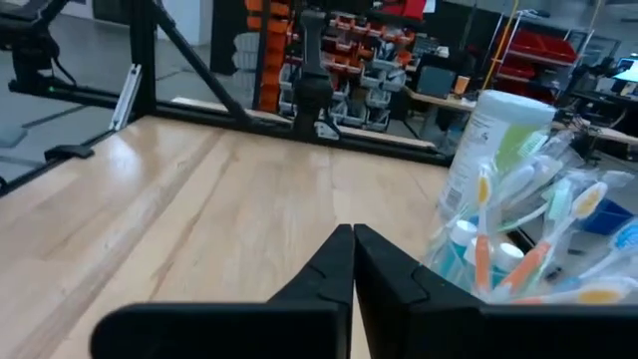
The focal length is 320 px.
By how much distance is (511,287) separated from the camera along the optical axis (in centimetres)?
29.0

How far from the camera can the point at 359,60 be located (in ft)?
7.303

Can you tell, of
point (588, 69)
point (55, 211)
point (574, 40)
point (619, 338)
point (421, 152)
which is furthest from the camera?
point (574, 40)

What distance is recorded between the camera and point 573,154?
32.9 centimetres

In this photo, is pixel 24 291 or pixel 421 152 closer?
pixel 24 291

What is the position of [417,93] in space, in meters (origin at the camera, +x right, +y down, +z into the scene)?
(0.674, -0.614, 2.233)

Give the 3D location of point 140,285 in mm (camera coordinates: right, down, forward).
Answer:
(-178, 103, 315)

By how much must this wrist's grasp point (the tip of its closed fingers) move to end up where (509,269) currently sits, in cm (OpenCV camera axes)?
(17.6, 6.8, 20.5)

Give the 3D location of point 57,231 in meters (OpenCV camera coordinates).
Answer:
(-0.294, 0.056, 0.356)

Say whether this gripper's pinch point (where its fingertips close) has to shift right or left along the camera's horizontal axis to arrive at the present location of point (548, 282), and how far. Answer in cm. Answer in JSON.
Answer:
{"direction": "right", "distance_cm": 18.3}

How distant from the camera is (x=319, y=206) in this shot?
50.9 centimetres

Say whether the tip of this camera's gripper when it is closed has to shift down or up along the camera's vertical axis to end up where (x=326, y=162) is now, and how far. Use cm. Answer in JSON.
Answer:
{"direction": "up", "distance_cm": 5.9}

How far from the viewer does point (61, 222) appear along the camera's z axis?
14.55 inches

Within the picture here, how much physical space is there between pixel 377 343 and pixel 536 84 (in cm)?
435.8

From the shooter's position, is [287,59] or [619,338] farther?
[287,59]

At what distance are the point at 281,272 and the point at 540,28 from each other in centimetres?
490.2

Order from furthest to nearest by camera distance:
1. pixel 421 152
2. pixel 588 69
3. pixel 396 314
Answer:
pixel 588 69, pixel 421 152, pixel 396 314

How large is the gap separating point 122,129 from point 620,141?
3355 mm

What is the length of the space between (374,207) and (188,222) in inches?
11.43

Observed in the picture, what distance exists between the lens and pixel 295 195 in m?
0.527

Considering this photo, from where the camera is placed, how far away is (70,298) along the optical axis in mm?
288

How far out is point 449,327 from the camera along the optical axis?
0.043m

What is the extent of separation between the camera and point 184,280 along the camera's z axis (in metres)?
0.331

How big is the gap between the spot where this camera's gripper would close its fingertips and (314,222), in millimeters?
363

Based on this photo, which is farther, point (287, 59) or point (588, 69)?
point (588, 69)

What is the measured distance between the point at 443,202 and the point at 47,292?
21.25 inches

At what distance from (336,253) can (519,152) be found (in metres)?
0.364
